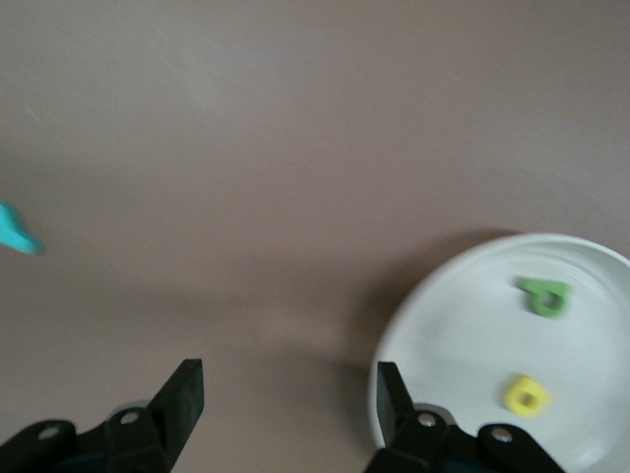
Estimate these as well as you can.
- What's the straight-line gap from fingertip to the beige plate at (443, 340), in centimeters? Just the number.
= 12.8
